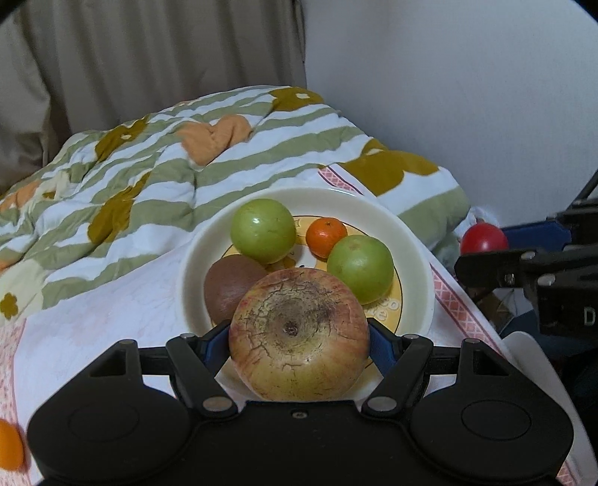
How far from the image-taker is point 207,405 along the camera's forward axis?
59 mm

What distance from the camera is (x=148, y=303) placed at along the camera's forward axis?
231mm

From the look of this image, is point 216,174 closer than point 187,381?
No

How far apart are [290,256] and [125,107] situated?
1234 mm

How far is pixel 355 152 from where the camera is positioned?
64.6 cm

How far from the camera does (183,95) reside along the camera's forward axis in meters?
1.028

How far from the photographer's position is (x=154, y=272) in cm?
26.0

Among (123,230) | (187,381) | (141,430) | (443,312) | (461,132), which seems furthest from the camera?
(461,132)

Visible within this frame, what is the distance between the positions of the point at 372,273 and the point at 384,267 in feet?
0.041

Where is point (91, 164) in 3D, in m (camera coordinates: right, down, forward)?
(-0.710, -0.328, 0.711)

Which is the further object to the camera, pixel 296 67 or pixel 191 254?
pixel 296 67

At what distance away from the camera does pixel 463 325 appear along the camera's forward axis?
20.9 cm

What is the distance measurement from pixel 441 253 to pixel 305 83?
102.7cm

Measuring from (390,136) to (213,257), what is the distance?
83.1 centimetres

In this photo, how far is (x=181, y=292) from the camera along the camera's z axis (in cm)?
19.9

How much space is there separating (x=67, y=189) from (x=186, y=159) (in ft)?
1.541

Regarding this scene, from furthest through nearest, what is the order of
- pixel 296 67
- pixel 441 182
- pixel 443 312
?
pixel 296 67, pixel 441 182, pixel 443 312

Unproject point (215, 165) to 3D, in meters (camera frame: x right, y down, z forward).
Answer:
(-0.219, -0.246, 0.670)

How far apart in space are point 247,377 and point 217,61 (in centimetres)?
133.6

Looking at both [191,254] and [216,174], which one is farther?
[216,174]

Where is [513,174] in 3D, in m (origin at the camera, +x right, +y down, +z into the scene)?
(0.517, -0.208, 0.506)

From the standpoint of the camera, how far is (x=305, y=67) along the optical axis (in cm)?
105.1

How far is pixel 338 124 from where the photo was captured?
2.392ft
